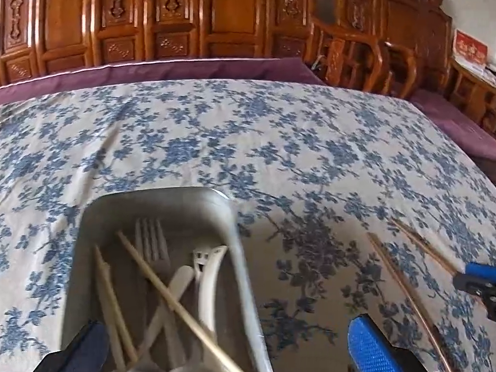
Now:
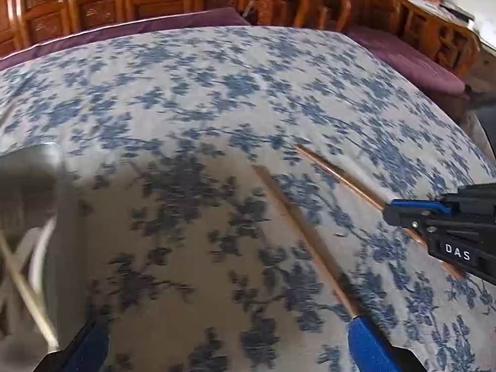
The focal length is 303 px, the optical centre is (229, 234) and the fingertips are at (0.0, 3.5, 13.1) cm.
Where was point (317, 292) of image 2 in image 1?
[419, 339]
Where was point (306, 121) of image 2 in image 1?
[398, 195]
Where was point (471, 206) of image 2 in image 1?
out of view
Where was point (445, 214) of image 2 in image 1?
out of view
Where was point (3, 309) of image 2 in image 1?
[158, 341]
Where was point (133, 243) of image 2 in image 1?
[283, 291]
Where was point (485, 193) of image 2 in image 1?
out of view
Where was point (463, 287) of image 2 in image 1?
out of view
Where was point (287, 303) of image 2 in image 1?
[400, 347]
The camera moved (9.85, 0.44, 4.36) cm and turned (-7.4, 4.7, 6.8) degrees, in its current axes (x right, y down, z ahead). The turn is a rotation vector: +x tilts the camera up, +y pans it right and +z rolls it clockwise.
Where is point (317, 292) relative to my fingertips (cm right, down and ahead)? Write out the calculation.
In image 1: (419, 339)
Lens distortion: too large to triangulate
Depth by eye ≈ 20.0 cm
Right of the camera ≈ 6.1 cm
Down from the camera ≈ 4.0 cm
From the fingertips = (right, down, depth) − fingertips = (6.1, 4.0, 20.0) − (0.0, 3.5, 13.1) = (6.1, 0.5, 6.9) cm
Between the fingers? no
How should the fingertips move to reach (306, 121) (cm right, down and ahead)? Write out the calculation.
In image 1: (398, 195)
Lens distortion: too large to triangulate
Depth by eye ≈ 31.8 cm
Right of the camera ≈ 8.7 cm
Down from the camera ≈ -12.8 cm
From the fingertips = (right, down, depth) − fingertips = (8.7, -12.8, 31.8) − (0.0, 3.5, 13.1) = (8.7, -16.3, 18.7) cm
Between the fingers? no
